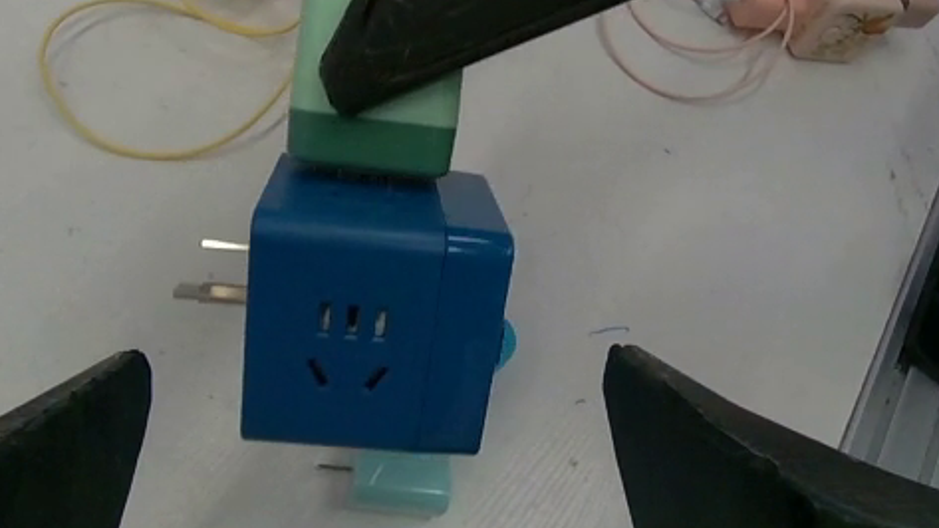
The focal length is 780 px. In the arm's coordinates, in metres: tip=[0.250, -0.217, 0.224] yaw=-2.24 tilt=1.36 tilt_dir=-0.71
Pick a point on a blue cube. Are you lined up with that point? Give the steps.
Blue cube: at (380, 278)
Going straight down, the gripper lands at: (357, 406)
Offset right in the picture ~ 0.002 m
Offset up in the picture ~ 0.022 m
Picture right, in the arm's axes = (cos(yaw), sin(yaw)) = (cos(-2.24), sin(-2.24)) = (-0.620, -0.784)
Picture up, in the arm's axes = (-sin(yaw), cos(yaw)) = (0.784, -0.620)
Move = offset right * picture right + offset up * picture up = 0.002 * (-0.620, -0.784) + 0.022 * (0.784, -0.620) = (0.016, -0.015) m
Target = tip + move = (0.250, -0.217) + (0.016, -0.015) = (0.266, -0.232) m
Distance to move = sqrt(0.016**2 + (-0.015)**2) = 0.022 m
Lined up (within 0.02 m)? 0.022 >= 0.02, so no
